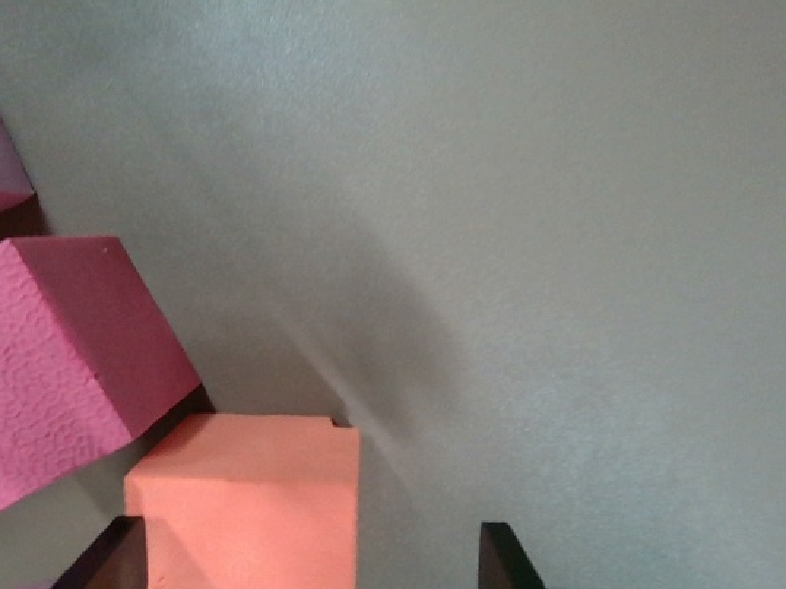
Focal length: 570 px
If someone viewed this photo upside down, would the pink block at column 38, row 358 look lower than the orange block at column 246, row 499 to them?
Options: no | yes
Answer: yes
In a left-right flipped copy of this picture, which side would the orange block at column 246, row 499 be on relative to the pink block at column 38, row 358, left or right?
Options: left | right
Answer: left
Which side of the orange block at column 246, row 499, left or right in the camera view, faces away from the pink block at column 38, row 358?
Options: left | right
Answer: right
